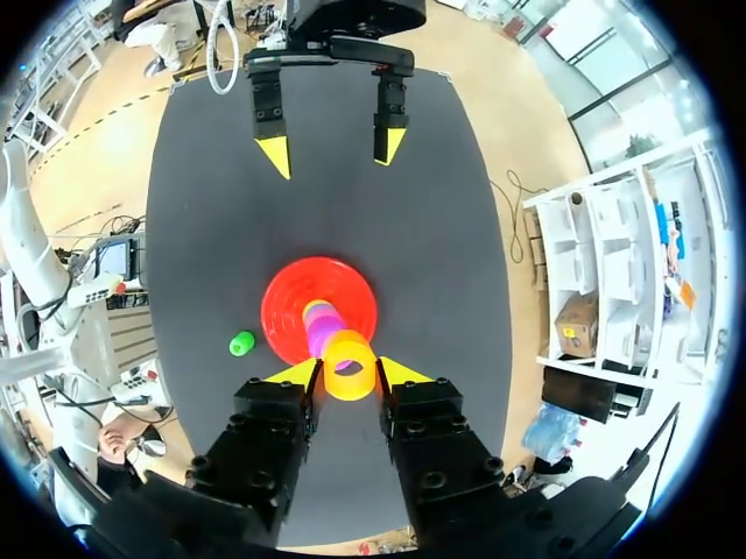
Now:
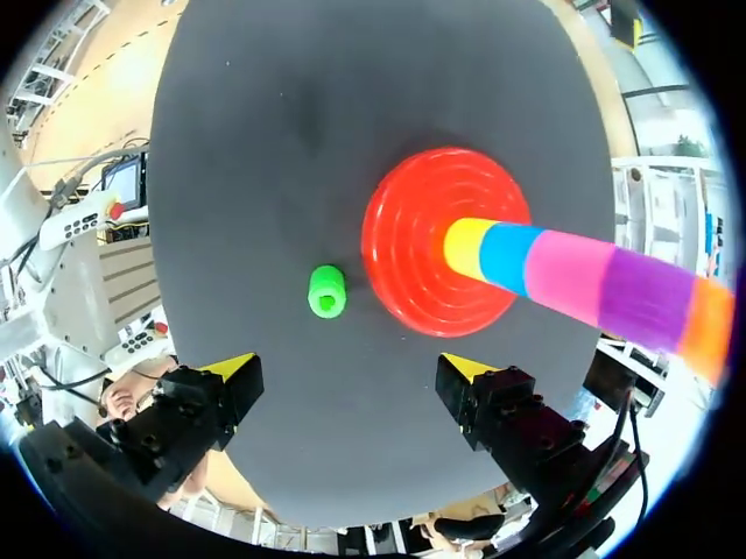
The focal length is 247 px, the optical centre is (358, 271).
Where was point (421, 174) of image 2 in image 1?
[285, 275]
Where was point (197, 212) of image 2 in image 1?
[177, 297]
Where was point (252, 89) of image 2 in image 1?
[200, 224]
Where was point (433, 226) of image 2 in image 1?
[294, 304]
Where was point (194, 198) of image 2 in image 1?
[175, 289]
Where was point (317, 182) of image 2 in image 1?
[236, 282]
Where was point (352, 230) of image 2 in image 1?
[256, 308]
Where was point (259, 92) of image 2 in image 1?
[204, 227]
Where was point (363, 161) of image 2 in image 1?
[259, 269]
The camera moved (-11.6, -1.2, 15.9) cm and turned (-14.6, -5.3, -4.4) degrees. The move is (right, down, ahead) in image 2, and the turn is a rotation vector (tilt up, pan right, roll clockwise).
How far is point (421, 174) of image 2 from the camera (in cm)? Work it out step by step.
Same point in image 1: (285, 275)
Lens distortion: too large to triangulate
Depth by eye ≈ 17.6 cm
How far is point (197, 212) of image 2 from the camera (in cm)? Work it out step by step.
Same point in image 1: (177, 297)
Lens distortion: too large to triangulate
Depth by eye ≈ 18.1 cm
